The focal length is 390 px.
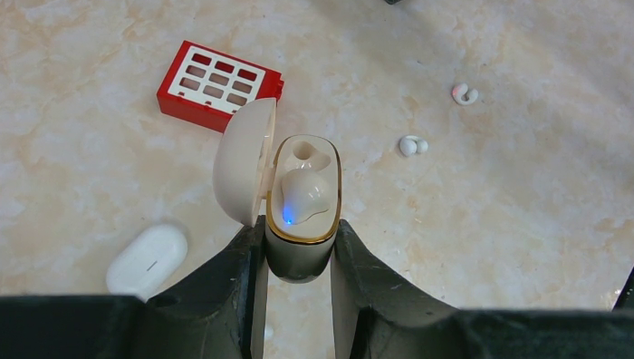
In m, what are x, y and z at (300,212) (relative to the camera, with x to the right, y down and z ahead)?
(-0.005, 0.009, 0.112)

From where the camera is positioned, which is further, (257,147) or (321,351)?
(321,351)

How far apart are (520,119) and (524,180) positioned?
0.075 metres

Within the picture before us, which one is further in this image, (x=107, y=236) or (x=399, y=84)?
(x=399, y=84)

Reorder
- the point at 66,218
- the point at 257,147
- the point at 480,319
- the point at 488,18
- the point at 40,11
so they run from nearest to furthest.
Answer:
the point at 480,319 < the point at 257,147 < the point at 66,218 < the point at 40,11 < the point at 488,18

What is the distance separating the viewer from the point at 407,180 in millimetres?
389

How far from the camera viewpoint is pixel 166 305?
7.1 cm

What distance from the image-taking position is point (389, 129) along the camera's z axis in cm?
40.7

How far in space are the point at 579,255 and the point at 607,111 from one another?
195mm

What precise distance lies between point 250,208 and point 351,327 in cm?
4.6

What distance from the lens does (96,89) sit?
35.4 centimetres

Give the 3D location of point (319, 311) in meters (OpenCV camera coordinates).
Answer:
(0.001, 0.110, 0.327)

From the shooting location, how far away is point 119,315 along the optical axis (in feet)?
0.107

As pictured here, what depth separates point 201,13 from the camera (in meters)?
0.410

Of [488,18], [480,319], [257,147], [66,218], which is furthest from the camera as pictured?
[488,18]

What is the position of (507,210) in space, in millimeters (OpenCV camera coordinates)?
(191, 31, 401)

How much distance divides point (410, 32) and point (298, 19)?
0.436 ft

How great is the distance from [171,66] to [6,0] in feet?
0.634

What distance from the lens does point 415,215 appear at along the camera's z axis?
0.378 meters

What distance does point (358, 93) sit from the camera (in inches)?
16.31

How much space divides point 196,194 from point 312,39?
0.212 meters

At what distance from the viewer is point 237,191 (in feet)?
0.362
